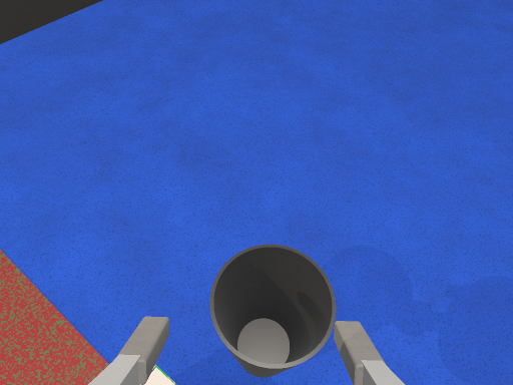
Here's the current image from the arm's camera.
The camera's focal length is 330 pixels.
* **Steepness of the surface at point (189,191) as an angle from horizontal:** 0°
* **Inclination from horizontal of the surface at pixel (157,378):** 1°
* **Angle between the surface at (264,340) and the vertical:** 90°
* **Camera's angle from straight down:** 39°
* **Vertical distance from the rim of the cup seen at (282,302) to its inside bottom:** 8.3 centimetres
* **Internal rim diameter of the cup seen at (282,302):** 5.8 centimetres
